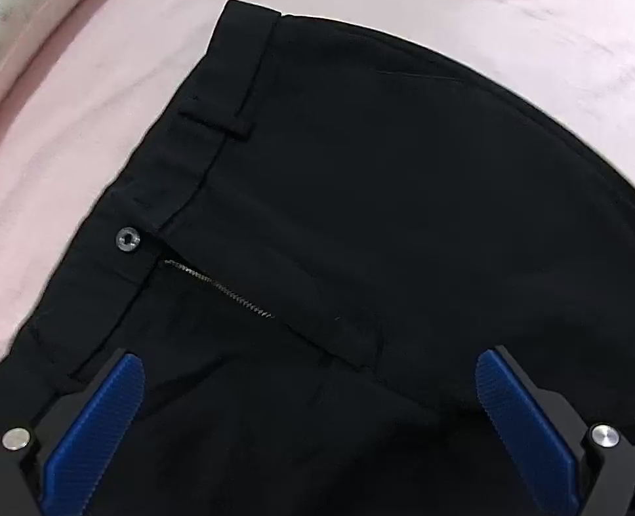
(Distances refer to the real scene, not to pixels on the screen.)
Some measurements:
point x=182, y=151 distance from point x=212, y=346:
5 inches.
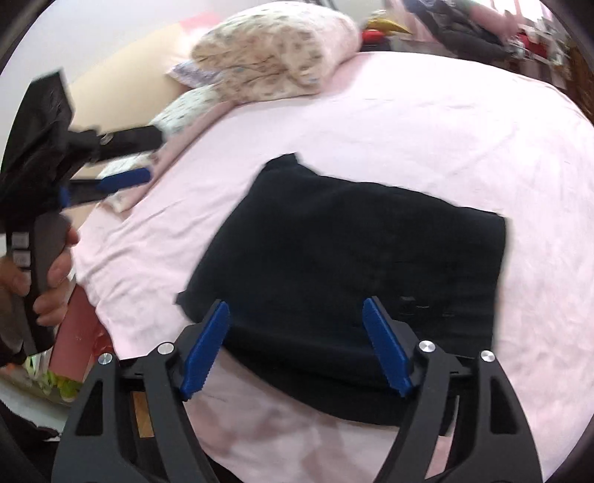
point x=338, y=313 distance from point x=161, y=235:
15 inches.
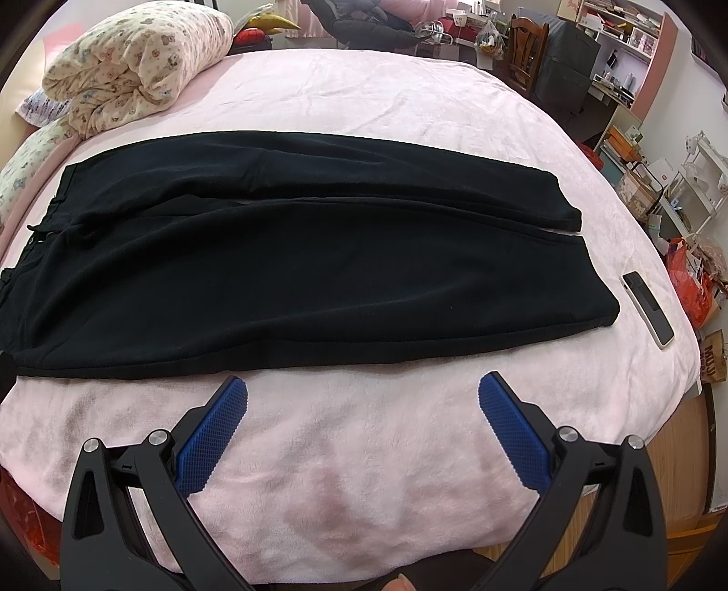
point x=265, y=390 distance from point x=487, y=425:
6 inches.
